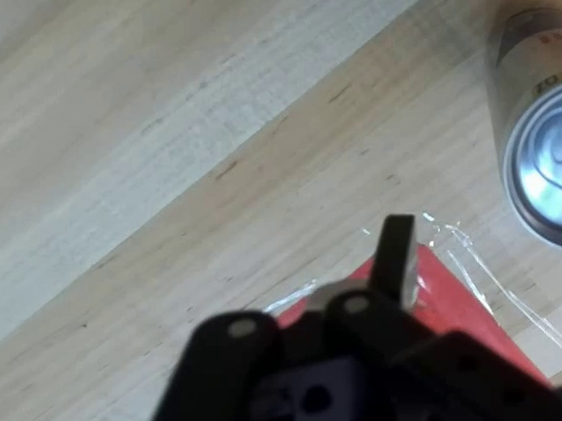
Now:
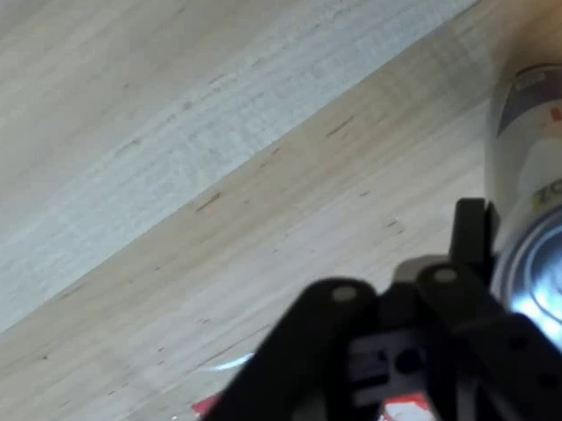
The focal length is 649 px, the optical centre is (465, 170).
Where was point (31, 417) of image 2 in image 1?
[74, 382]
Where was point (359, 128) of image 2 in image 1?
[356, 94]
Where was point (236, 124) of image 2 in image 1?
[248, 97]
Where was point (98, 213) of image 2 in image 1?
[128, 187]
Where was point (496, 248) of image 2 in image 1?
moved
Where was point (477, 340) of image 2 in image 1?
on the gripper
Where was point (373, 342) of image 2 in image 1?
on the gripper
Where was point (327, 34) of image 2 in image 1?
[324, 12]
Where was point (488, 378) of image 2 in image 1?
on the gripper
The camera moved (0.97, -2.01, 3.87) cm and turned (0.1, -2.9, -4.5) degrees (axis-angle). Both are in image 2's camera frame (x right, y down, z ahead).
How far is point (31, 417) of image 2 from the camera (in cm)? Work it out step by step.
In image 1: (74, 382)
Lens distortion: small
Without the rotation = (74, 382) rotated by (-0.1, 2.9, 4.5) degrees = (102, 348)
Disparity in x = 102 − 31 = 71 px
Pixels from centre = 102 − 465 = -363 px
Depth = (focal length × move right − pixels from centre × move ahead) / disparity = (649 × 0.97 − (-363) × 3.87) / 71 = (629.53 − (-1404.81)) / 71 = 2034.34 / 71 = 28.7 cm
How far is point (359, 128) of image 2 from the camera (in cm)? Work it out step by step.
In image 1: (356, 94)
Lens distortion: small
Without the rotation = (356, 94) rotated by (-0.1, 2.9, 4.5) degrees = (396, 89)
Disparity in y = 89 − 128 = -39 px
Pixels from centre = 89 − 170 = -81 px
Depth = (focal length × move down − pixels from centre × move ahead) / disparity = (649 × (-2.01) − (-81) × 3.87) / (-39) = (-1304.49 − (-313.47)) / (-39) = -991.02 / (-39) = 25.4 cm
